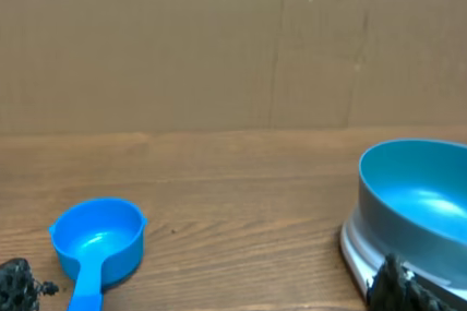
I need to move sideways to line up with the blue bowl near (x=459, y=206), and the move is 264 mm right.
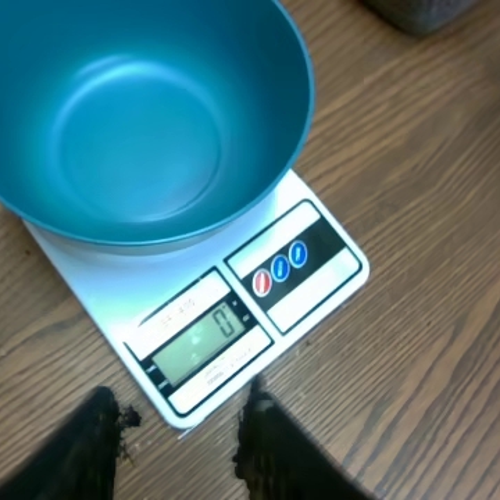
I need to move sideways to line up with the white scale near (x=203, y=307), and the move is 9 mm right.
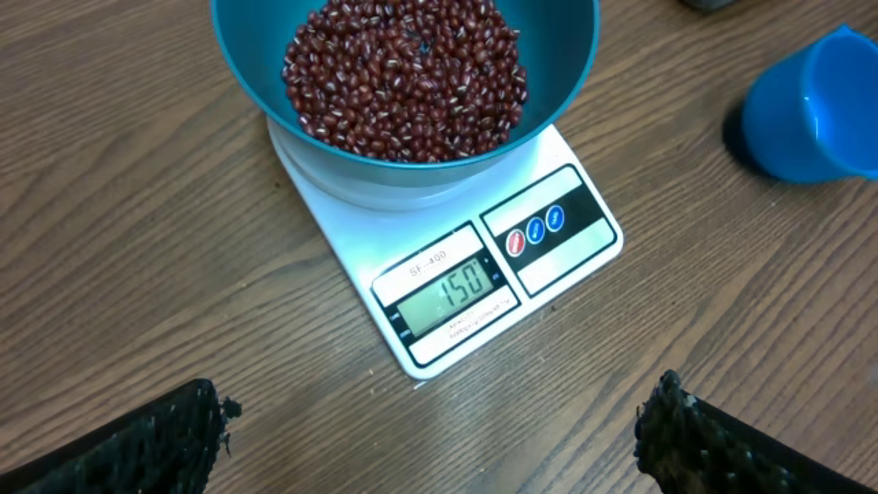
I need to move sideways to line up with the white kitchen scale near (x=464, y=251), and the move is 14 mm right.
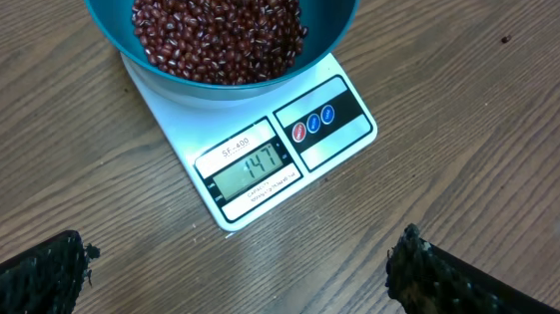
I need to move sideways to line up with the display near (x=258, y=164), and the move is 10 mm right.
